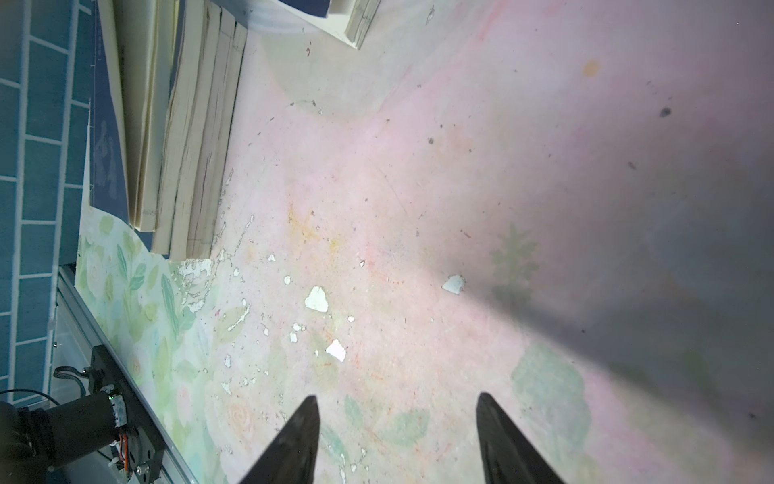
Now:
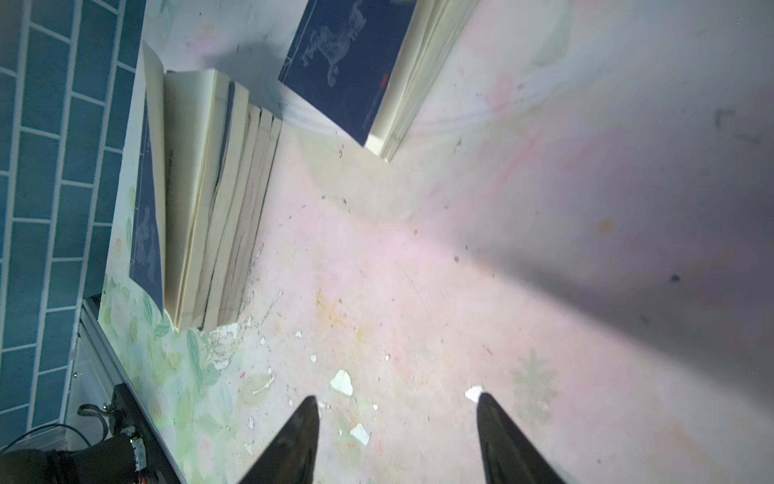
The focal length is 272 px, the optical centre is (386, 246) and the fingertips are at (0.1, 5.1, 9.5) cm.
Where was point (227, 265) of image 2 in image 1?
[193, 188]
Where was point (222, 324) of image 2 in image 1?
[193, 256]
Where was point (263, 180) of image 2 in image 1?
[230, 97]
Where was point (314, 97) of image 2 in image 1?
out of view
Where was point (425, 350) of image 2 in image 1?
[400, 247]
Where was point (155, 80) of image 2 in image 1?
out of view
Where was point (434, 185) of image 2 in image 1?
[406, 64]
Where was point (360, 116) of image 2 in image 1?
out of view
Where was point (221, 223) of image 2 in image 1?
[182, 136]
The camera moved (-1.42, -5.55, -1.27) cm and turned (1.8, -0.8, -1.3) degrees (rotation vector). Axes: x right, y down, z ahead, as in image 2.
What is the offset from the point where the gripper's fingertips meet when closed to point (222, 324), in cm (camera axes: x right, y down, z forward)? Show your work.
Same point in image 1: (193, 256)
Lens distortion: small, but non-square pixels can throw off triangulation
Depth ≈ 25.4 cm
Right of the camera ≈ -15.4 cm
Down from the camera ≈ 6.7 cm
From the fingertips = (right, down, depth) - fingertips = (-15.4, 6.7, 25.4) - (0.1, 5.1, 9.5) = (-15.5, 1.6, 15.9) cm
Is that point where the fingertips would close? no
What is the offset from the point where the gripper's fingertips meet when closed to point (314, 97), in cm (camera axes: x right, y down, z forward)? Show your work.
Same point in image 1: out of view, so can't triangulate
Depth ≈ 20.2 cm
Right of the camera ≈ -5.4 cm
Down from the camera ≈ -10.4 cm
From the fingertips = (right, down, depth) - fingertips = (-5.4, -10.4, 20.2) - (0.1, 5.1, 9.5) = (-5.5, -15.5, 10.7) cm
Is that point where the fingertips would close? no
